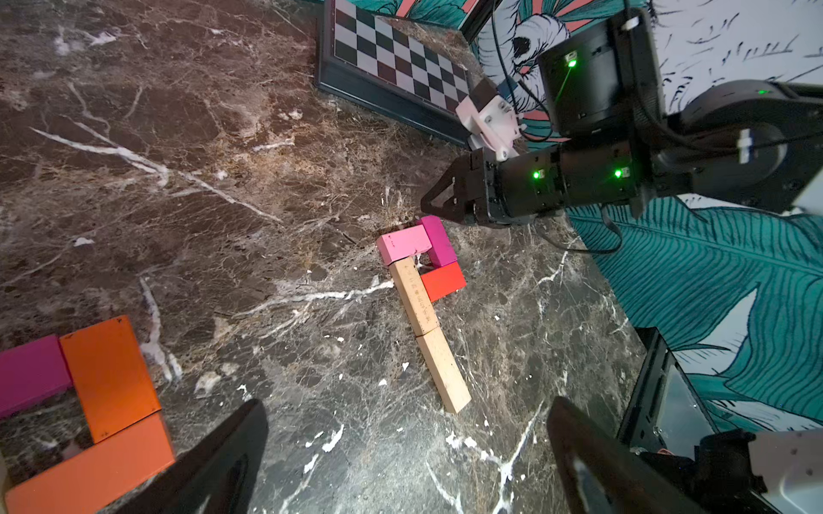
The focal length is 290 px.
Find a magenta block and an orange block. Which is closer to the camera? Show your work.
Magenta block: at (441, 254), depth ≈ 34.1 cm
Orange block: at (101, 350), depth ≈ 17.1 cm
Depths: 17.1 < 34.1
Closer: orange block
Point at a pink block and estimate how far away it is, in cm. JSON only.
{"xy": [404, 243], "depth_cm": 31.9}
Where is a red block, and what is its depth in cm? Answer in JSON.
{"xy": [444, 281], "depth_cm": 32.7}
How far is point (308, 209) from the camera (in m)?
0.290
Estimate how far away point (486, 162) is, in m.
0.276
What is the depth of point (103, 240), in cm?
20.1
